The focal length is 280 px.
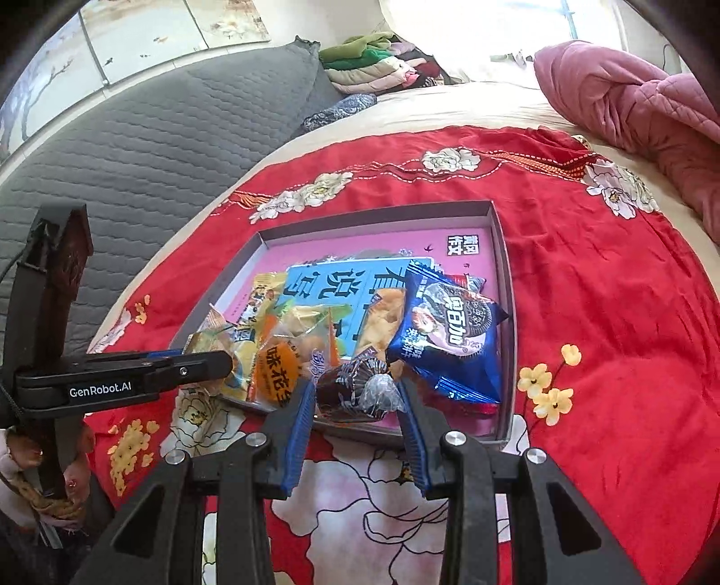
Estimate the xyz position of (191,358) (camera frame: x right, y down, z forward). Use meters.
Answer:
(-0.098, 0.026, 0.141)

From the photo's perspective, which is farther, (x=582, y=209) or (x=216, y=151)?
(x=216, y=151)

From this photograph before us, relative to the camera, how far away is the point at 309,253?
1.057 ft

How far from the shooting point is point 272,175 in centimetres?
61.2

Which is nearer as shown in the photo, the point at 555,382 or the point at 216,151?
the point at 555,382

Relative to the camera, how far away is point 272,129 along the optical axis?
947 mm

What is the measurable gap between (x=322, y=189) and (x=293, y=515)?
0.464 m

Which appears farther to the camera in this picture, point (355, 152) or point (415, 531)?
point (355, 152)

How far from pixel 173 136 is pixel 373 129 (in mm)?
644

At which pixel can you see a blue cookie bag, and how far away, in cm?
(454, 332), 12.9 cm

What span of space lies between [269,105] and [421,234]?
1.158 meters

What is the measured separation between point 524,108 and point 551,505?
0.942 m

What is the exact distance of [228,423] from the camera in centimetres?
19.2

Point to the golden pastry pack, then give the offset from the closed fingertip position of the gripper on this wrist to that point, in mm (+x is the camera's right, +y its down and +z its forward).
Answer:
[383, 320], offset (15, -33, 47)

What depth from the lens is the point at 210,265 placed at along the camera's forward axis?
38.3 centimetres

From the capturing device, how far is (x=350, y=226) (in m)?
0.309

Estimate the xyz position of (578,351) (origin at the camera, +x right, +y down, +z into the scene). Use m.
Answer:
(0.151, 0.025, 0.143)

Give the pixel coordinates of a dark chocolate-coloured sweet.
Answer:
(346, 391)

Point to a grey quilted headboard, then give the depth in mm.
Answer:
[158, 135], 552 mm

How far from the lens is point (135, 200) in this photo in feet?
1.770

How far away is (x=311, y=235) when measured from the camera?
1.097 ft
